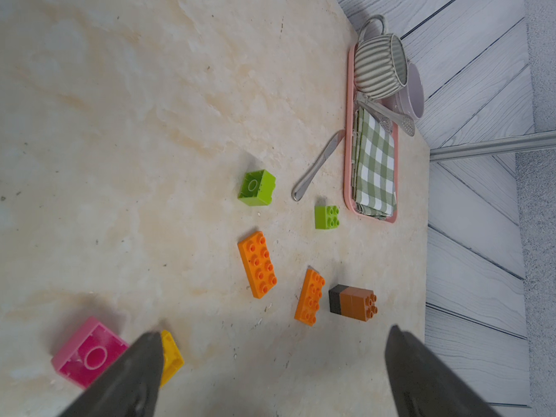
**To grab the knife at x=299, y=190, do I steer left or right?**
right

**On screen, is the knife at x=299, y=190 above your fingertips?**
yes

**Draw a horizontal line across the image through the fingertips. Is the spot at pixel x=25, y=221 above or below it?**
above

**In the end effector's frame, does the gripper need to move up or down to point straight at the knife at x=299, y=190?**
down

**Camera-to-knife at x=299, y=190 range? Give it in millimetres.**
389 mm

